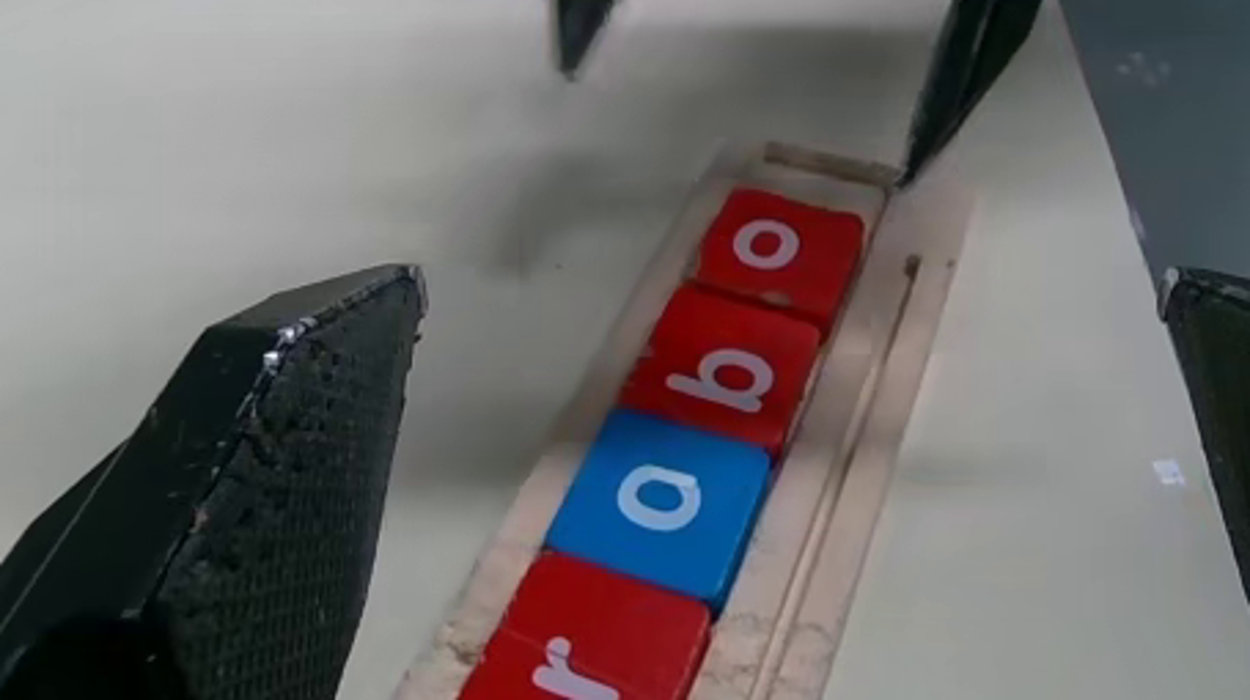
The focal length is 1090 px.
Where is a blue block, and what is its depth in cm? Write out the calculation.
Position in the image: (660, 503)
Opposite edges: (579, 468), (748, 535)
Apparent span = √((748 − 579)² + (535 − 468)²) = 182 px
Actual span ≈ 3.2 cm
Distance = focal length × actual span ÷ apparent span = 1090 × 3.2 ÷ 182 = 19.2 cm
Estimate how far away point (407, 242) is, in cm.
24.9
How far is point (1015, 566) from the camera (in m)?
0.187
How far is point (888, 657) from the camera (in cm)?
17.5
